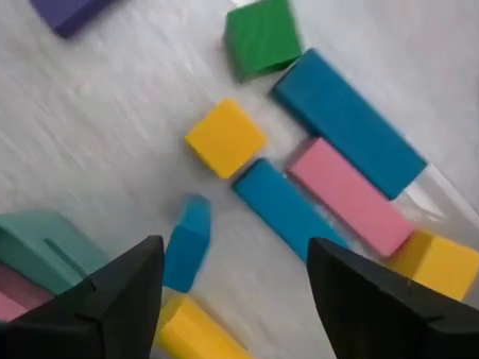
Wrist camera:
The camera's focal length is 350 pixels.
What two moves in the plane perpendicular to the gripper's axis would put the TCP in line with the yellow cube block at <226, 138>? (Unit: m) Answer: In the tool frame, pointing the fingers straight at the yellow cube block at <226, 138> calls for a shift of 0.002 metres to the left and 0.020 metres up.
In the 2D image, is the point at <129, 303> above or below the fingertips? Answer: In the 2D image, the point at <129, 303> is below the fingertips.
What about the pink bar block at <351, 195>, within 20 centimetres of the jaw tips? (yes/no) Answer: yes
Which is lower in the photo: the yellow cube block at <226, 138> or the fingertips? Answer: In the photo, the fingertips appear lower than the yellow cube block at <226, 138>.
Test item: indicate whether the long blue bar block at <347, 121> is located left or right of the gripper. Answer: Right, judging by the image.
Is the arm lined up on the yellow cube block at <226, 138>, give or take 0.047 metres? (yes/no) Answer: yes
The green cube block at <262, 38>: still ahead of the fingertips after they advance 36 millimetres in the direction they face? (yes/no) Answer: yes
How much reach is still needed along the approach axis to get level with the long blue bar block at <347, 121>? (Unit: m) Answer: It's 0.090 metres.
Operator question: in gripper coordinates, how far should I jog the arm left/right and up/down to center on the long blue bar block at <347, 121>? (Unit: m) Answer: The gripper should go 0.064 metres to the right and 0.026 metres up.
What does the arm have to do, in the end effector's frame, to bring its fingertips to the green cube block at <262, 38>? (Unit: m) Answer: Using the gripper's own axes, the move from the fingertips to the green cube block at <262, 38> is 0.015 metres to the right, 0.066 metres up and 0.083 metres forward.
